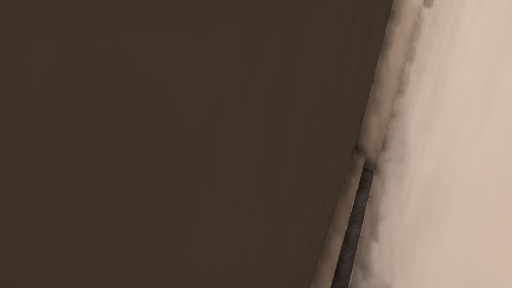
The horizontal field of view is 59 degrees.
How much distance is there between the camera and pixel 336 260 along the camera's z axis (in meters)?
2.018

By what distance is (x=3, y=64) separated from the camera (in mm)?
103

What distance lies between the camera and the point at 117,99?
151 millimetres

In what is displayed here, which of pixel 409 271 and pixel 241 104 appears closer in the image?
pixel 241 104

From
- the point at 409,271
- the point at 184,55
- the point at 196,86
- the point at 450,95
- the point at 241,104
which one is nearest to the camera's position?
the point at 184,55

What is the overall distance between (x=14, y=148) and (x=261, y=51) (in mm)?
207

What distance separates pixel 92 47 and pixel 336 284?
6.817ft

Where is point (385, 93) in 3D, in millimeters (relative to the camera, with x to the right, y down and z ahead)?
(784, -306, 2723)

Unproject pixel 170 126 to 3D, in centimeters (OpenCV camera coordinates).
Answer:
(-3.7, -0.8, 19.5)

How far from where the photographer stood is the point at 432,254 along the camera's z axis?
40.0 cm

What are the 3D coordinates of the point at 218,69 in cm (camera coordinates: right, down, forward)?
(-1.9, -3.8, 23.2)

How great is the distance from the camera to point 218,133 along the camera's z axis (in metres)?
0.258

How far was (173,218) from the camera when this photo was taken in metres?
0.226

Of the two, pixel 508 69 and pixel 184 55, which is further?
pixel 508 69

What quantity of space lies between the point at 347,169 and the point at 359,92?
971 millimetres

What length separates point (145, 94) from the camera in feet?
0.550

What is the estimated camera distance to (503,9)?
1.244 ft

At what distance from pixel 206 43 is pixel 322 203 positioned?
43.12 inches

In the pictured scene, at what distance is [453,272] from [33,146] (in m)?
0.289

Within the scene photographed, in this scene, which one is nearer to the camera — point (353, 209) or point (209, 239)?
point (209, 239)

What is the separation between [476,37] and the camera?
47.4cm

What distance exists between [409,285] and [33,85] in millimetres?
453

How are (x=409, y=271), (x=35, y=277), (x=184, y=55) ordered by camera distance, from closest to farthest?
(x=35, y=277) → (x=184, y=55) → (x=409, y=271)
